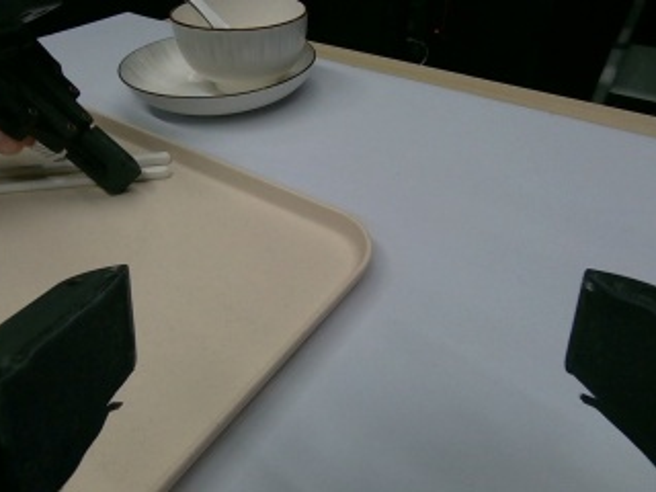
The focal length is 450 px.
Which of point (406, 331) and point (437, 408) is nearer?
point (437, 408)

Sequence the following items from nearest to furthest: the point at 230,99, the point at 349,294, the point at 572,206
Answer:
the point at 349,294
the point at 572,206
the point at 230,99

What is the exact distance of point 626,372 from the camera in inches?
3.24

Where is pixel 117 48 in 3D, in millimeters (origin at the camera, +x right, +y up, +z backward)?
(-243, 229, -500)

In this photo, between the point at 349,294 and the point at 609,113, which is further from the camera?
the point at 609,113

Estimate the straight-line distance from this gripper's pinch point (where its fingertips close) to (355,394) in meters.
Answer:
0.092

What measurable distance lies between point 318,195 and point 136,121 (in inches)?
7.42

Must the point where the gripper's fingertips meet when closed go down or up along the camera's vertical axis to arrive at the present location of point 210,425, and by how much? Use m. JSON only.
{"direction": "down", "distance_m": 0.058}

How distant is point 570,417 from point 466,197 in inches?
5.70

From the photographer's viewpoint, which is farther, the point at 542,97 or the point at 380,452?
the point at 542,97

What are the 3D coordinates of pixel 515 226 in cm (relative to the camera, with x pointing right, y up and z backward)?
(10.9, 1.1, -26.6)

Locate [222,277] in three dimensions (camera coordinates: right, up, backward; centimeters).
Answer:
(-5.6, -1.7, -23.2)

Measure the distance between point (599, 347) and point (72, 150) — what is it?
287 mm

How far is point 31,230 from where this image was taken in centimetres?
26.1

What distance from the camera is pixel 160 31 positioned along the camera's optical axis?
1.758 ft

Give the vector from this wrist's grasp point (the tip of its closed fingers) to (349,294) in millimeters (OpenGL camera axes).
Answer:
(8, -16, -115)

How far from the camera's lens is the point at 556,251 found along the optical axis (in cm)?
25.1

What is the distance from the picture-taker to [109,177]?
0.905 ft

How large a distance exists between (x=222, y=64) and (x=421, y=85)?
18.0 centimetres

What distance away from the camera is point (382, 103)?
0.384 metres

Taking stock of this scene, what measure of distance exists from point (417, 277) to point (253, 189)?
0.117 m

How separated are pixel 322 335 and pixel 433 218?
10.8 cm

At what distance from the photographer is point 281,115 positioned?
37.1 centimetres

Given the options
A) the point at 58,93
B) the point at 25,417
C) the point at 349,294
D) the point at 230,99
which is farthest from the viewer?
the point at 230,99

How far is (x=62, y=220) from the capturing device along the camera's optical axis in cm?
26.9

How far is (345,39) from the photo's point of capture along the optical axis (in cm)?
136.3

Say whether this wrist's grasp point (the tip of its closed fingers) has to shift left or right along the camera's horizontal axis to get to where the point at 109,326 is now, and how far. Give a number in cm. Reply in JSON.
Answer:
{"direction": "left", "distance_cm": 4.1}
